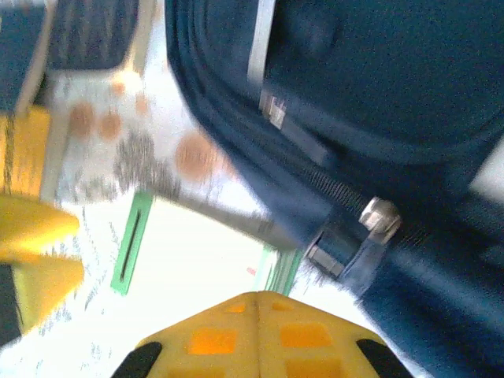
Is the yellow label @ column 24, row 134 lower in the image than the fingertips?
No.
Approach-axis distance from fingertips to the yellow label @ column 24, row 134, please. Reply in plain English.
Along the tool axis, the yellow label @ column 24, row 134 sits beyond the tool tip by 24.8 cm.
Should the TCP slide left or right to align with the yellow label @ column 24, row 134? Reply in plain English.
The yellow label @ column 24, row 134 is positioned to the gripper's left.
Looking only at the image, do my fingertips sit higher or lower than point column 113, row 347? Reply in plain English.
The fingertips are higher in the image.
